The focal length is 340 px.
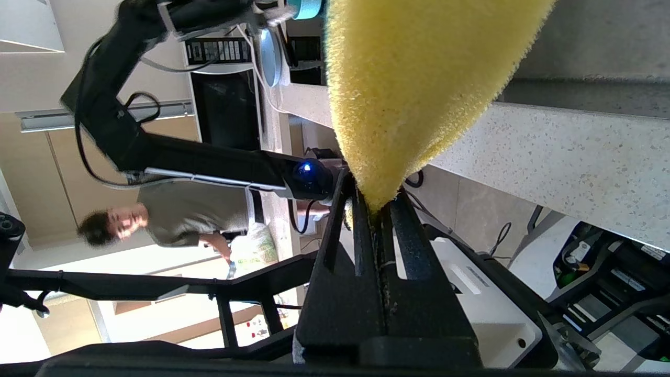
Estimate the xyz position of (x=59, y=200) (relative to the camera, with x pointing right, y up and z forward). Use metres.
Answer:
(-2.416, -0.066, 2.913)

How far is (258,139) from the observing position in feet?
5.171

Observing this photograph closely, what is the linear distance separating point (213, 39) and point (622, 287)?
151.3 centimetres

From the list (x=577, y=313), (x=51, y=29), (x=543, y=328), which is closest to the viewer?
(x=543, y=328)

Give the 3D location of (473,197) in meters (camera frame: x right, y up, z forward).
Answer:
(0.645, -0.025, 1.579)

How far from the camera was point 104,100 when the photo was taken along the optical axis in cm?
50.8

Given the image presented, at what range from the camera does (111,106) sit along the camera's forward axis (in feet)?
1.680

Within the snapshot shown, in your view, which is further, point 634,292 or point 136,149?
point 634,292

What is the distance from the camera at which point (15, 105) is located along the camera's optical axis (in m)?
1.410

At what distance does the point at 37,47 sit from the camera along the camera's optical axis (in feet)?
3.953

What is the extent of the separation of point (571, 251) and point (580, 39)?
70.1cm

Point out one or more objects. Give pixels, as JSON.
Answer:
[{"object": "person", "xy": [173, 219]}]

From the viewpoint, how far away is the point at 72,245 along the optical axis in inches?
117.34

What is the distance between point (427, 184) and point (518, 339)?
1.487m

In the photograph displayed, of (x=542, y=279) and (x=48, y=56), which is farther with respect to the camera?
(x=48, y=56)

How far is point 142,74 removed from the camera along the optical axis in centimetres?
150.4

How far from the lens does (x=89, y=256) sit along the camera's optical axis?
289.3 cm

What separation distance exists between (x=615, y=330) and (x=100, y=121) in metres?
1.314
